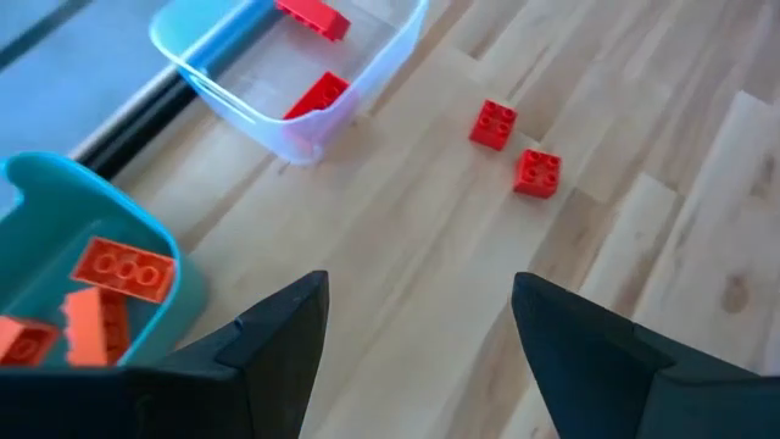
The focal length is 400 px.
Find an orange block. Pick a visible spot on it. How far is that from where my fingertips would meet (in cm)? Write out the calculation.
Where the fingertips would meet: at (429, 292), depth ≈ 11.0 cm
Orange block: at (123, 268), depth ≈ 28.6 cm
Forward = object depth - fingertip depth = 28.6 - 11.0 = 17.6 cm
Right of the fingertips ≈ -20.7 cm
Down from the fingertips ≈ 1.4 cm
Straight-line distance = √(forward² + right² + down²) = √(17.6² + (-20.7)² + 1.4²) = 27.2 cm
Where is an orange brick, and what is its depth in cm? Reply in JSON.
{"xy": [93, 309], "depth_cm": 26.2}
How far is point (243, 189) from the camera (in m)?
0.331
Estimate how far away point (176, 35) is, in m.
0.296
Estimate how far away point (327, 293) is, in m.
0.104
